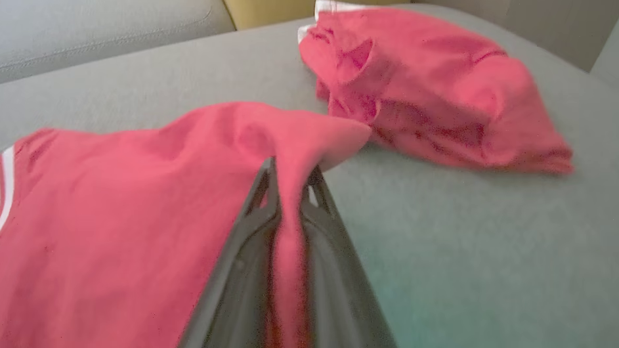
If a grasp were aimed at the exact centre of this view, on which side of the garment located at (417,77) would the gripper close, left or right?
left
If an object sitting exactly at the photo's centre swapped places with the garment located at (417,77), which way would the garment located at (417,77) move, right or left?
left
